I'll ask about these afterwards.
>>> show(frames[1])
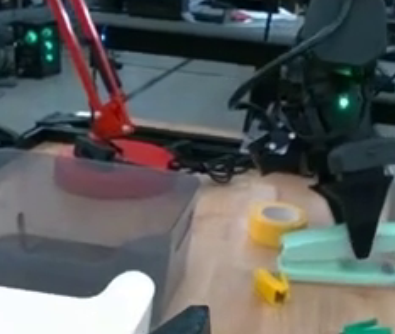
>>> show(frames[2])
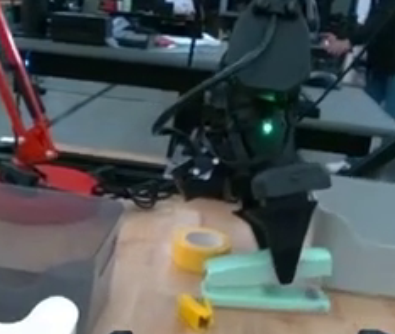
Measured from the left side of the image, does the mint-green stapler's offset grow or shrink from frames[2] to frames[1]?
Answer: grow
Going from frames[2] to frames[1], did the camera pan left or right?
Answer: left
